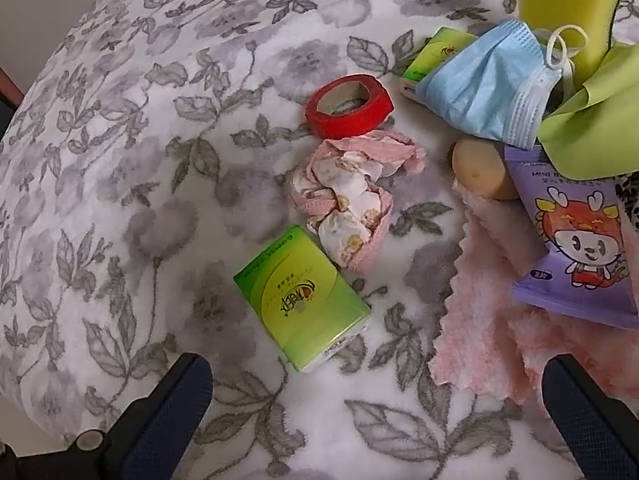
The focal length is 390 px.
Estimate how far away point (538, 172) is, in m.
0.179
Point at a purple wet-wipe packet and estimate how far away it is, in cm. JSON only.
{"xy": [574, 247], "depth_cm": 14.7}
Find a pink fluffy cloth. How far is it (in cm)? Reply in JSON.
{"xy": [498, 330], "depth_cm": 18.7}
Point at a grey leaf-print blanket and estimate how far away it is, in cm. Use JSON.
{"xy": [185, 75], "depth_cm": 29.4}
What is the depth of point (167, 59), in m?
0.320
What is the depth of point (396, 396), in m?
0.188
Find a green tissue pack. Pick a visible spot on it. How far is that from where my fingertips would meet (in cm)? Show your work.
Where the fingertips would meet: pixel (373, 346), depth ~ 13.1 cm
Green tissue pack: pixel (303, 301), depth ~ 18.8 cm
Forward = object depth - fingertip depth = 18.8 - 13.1 = 5.7 cm
Right of the fingertips ~ -3.4 cm
Down from the fingertips ~ -0.7 cm
Total distance = sqrt(forward**2 + right**2 + down**2) = sqrt(5.7**2 + (-3.4)**2 + (-0.7)**2) = 6.7 cm
